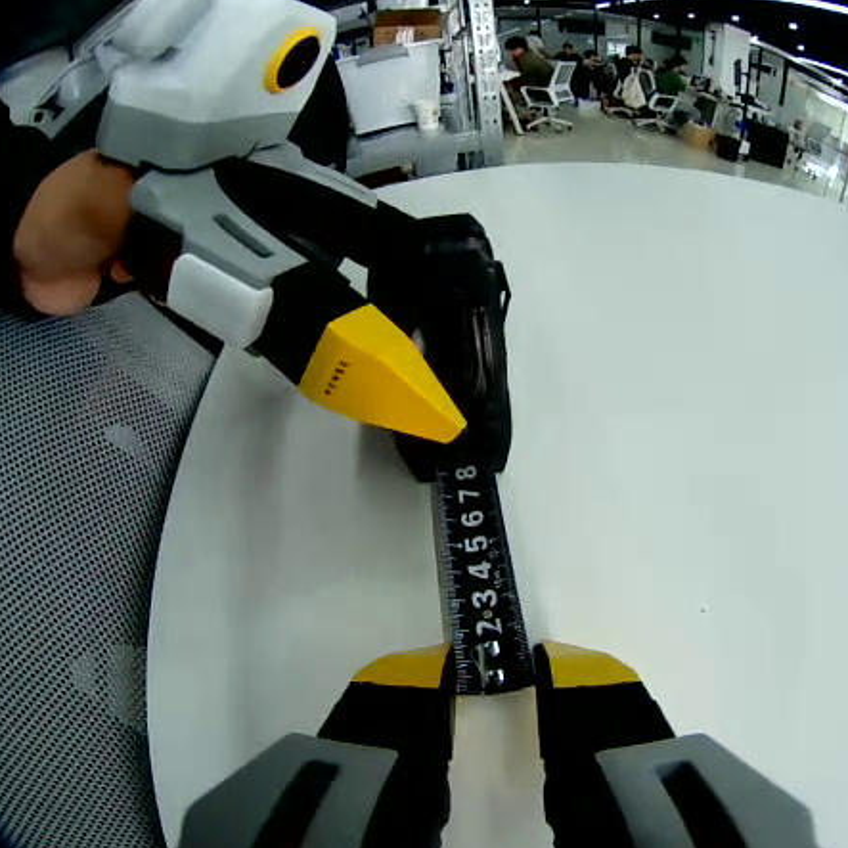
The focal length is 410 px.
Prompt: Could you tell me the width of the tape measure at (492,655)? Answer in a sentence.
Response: To grasp the tape measure at (492,655), the gripper must open about 2.3 centimetres.

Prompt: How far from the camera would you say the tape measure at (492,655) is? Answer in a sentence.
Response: The distance from the camera to the tape measure at (492,655) is 10.5 centimetres.

